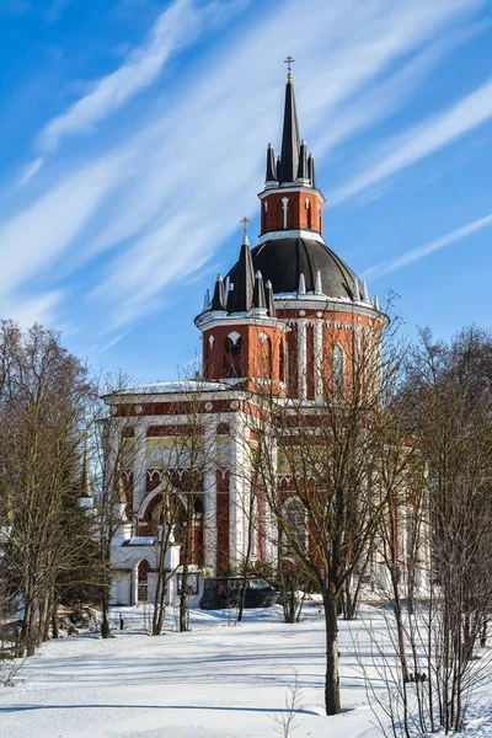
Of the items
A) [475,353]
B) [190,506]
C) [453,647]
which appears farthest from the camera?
[475,353]

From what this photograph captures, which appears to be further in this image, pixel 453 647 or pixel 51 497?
pixel 51 497

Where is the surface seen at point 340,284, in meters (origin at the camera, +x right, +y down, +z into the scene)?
(4.60, -4.12, 44.44)

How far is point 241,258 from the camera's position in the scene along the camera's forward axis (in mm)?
39594

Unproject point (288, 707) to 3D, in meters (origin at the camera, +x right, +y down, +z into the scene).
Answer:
(0.58, 4.67, 12.52)

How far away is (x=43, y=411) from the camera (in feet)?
75.3

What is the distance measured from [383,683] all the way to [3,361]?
30935mm

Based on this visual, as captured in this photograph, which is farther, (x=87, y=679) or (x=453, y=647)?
(x=87, y=679)

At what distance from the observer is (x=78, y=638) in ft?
76.9

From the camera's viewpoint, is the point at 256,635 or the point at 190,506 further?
the point at 190,506

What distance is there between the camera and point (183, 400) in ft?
118

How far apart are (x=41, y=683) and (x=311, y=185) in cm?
3707

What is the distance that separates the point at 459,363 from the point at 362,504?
757 inches

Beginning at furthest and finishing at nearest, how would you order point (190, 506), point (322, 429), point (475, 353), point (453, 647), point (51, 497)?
1. point (475, 353)
2. point (190, 506)
3. point (51, 497)
4. point (322, 429)
5. point (453, 647)

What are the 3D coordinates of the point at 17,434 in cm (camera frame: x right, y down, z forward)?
(-577, 166, 2297)

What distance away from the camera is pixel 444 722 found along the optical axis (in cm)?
1073

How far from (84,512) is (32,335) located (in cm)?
2077

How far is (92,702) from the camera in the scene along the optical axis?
12.9 metres

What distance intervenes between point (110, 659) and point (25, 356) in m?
28.0

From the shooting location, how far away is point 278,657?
1744cm

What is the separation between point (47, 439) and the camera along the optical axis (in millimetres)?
21484

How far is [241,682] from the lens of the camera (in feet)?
47.9

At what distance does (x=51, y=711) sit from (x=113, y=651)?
23.1ft
